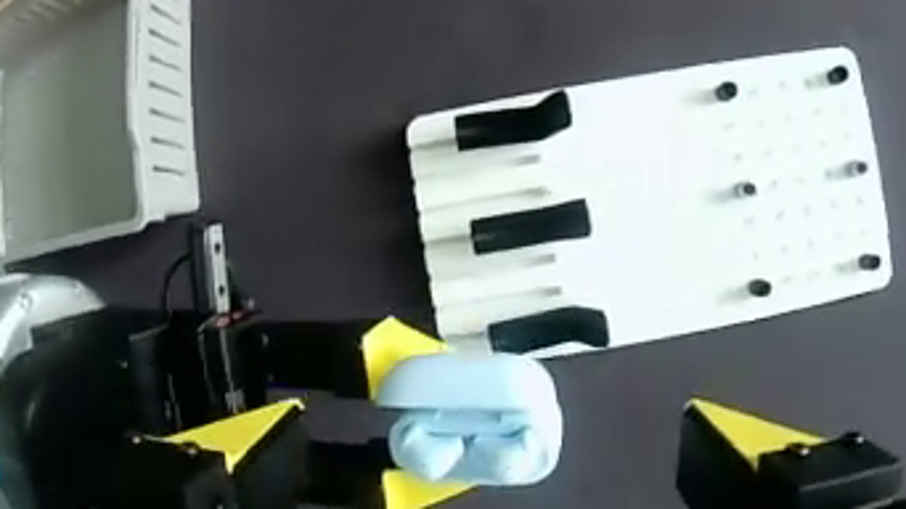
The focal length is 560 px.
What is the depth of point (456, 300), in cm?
34.2
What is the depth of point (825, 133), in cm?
31.3
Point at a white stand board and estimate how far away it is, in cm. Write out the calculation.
Position in the image: (687, 253)
Edges: (629, 77), (672, 336)
Size in pixels = sqrt((672 - 629)^2 + (336 - 77)^2) = 263 px
True size ≈ 16.0 cm
Distance from the camera = focal length * true size / size in pixels = 560 * 16.0 / 263 = 34.1 cm
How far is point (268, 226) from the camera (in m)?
0.368
